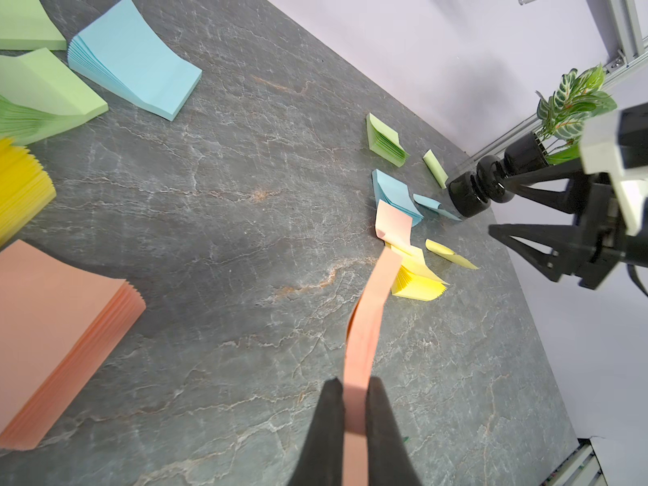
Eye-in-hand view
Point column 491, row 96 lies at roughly 0.665 metres from the camera.
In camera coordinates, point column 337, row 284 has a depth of 0.308 metres.
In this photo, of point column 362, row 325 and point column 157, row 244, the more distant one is point column 157, row 244.
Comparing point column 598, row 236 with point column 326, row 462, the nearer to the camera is point column 326, row 462.
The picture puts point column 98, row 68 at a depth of 0.234 metres.
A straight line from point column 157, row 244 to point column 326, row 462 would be 0.208 metres long.
